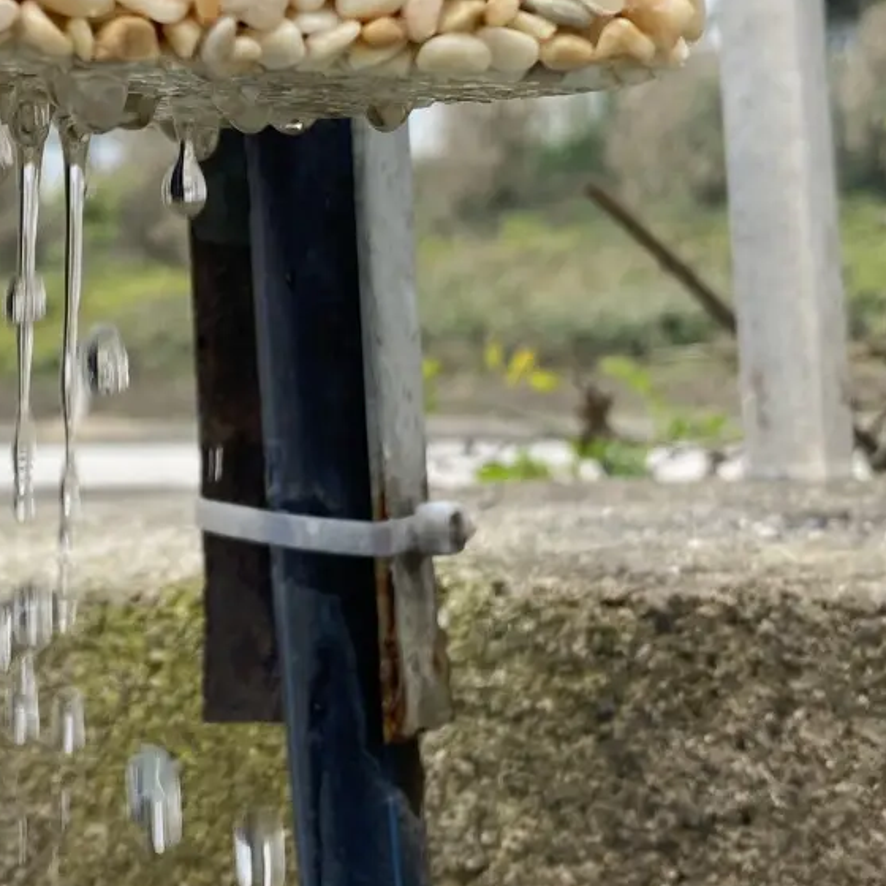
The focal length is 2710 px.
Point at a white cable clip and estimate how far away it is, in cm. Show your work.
Location: (344, 533)
Opposite edges: (195, 524), (470, 537)
Span in the image = sqrt((470 - 195)^2 + (537 - 524)^2) = 275 px
Actual span: about 5.6 cm
Distance = focal length * actual span / span in the image = 2710 * 5.6 / 275 = 55.2 cm
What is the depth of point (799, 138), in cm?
77.3
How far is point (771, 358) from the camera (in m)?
0.776
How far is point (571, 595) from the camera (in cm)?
62.9
